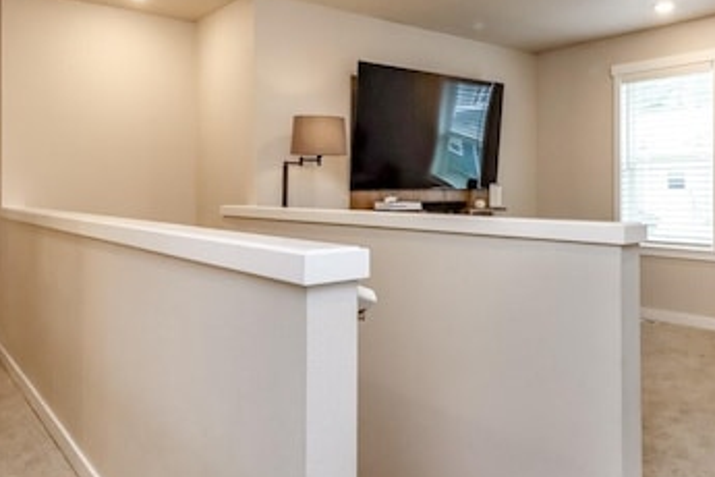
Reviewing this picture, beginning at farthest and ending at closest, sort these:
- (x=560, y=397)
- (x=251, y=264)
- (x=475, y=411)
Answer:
(x=475, y=411)
(x=560, y=397)
(x=251, y=264)

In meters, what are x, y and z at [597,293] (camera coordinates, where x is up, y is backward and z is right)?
(-0.17, -1.95, 0.76)

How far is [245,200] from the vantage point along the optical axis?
14.3ft

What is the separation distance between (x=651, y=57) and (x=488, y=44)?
55.2 inches

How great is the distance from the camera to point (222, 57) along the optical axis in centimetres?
459

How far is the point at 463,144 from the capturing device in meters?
5.19

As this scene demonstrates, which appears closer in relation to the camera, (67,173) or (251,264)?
(251,264)

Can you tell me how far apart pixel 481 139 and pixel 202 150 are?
87.2 inches

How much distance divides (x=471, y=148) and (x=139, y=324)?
3.70 metres

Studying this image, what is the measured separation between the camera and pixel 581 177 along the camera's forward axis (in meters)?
5.45

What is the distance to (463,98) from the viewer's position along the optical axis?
515 cm

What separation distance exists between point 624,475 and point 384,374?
1330 millimetres

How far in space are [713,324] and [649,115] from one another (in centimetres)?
171

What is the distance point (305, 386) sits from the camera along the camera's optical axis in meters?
1.27

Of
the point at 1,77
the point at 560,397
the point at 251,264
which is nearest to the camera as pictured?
the point at 251,264

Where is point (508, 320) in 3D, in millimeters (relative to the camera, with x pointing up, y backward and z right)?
(-300, -2336, 565)

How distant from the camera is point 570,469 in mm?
2100

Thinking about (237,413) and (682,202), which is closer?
(237,413)

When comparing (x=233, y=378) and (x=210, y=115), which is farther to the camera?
(x=210, y=115)

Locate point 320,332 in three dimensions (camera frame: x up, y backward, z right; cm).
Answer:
(-18, -127, -6)

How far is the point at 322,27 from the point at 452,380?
2.83m

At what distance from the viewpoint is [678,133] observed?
4.65m

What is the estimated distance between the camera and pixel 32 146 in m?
4.46
